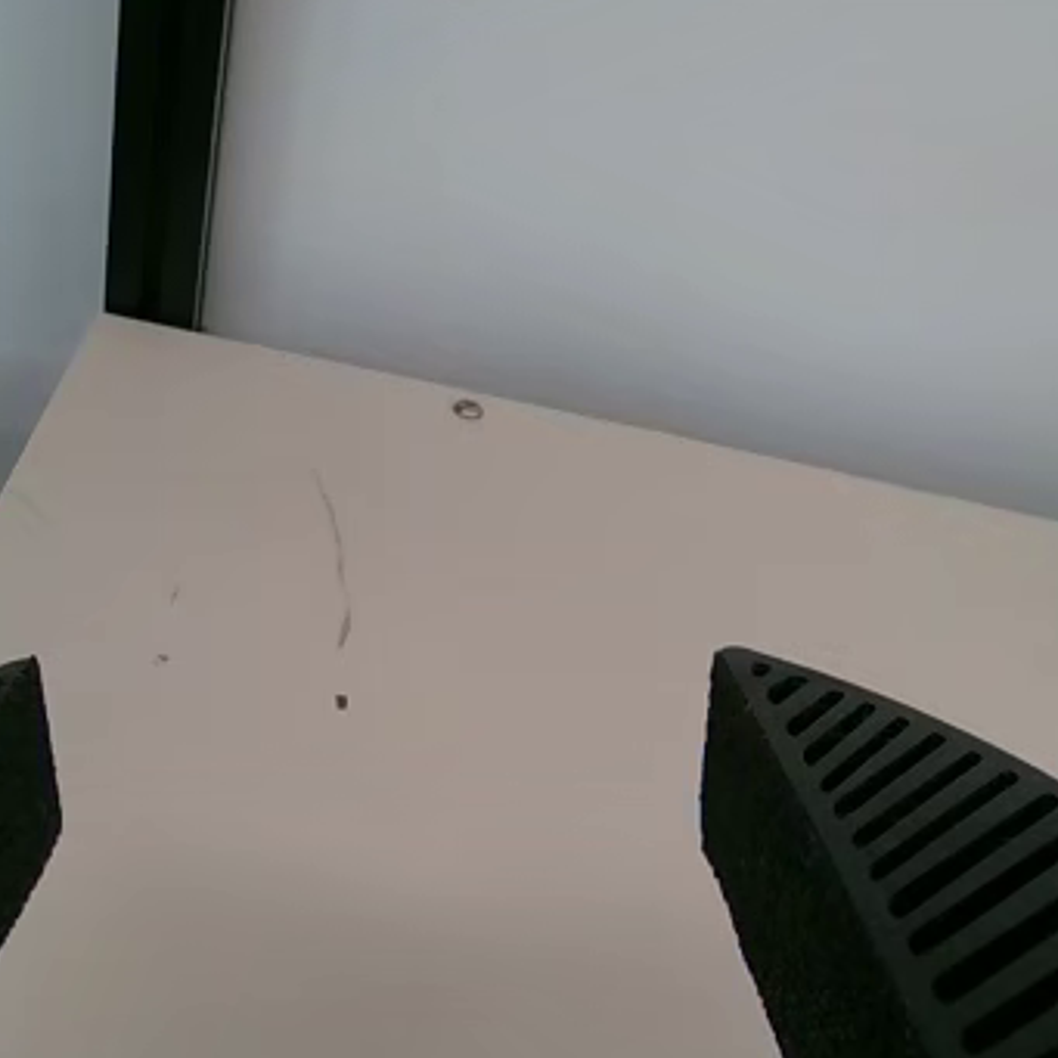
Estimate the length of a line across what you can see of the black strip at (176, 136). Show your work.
Real span ~ 4.0 cm
Opposite edges: (116, 133), (215, 138)
Apparent span = sqrt((215 - 116)**2 + (138 - 133)**2) = 99 px
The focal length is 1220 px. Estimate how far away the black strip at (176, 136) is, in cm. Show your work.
Distance from the camera = focal length * real span / apparent span = 1220 * 4.0 / 99 = 49.3 cm
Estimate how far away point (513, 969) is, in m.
0.337
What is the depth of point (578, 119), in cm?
52.1
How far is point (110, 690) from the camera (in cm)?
37.4
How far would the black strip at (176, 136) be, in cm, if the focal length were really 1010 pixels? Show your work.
Distance from the camera = focal length * real span / apparent span = 1010 * 4.0 / 99 = 40.8 cm
